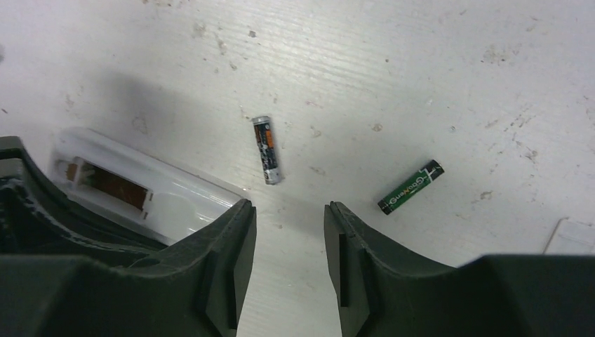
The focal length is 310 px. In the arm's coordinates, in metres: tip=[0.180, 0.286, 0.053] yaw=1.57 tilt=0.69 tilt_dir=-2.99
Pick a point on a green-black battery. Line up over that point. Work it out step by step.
Green-black battery: pixel (432, 170)
Where the gripper would land: (299, 182)
Offset right in the picture ≈ 0.079 m
Offset up in the picture ≈ 0.011 m
Picture right, in the arm's axes = (cos(yaw), sin(yaw)) = (cos(1.57), sin(1.57)) = (0.001, 1.000)
Picture up, in the arm's axes = (-sin(yaw), cos(yaw)) = (-1.000, 0.001)
Move = offset right · picture right + offset up · picture up = 0.079 · (0.001, 1.000) + 0.011 · (-1.000, 0.001) = (-0.011, 0.079) m
Target = tip + move = (0.180, 0.286) + (-0.011, 0.079) = (0.169, 0.365) m
Distance to move = √((-0.011)² + 0.079²) = 0.080 m
Lined up to begin with (within 0.02 m)? 0.080 ≥ 0.02, so no
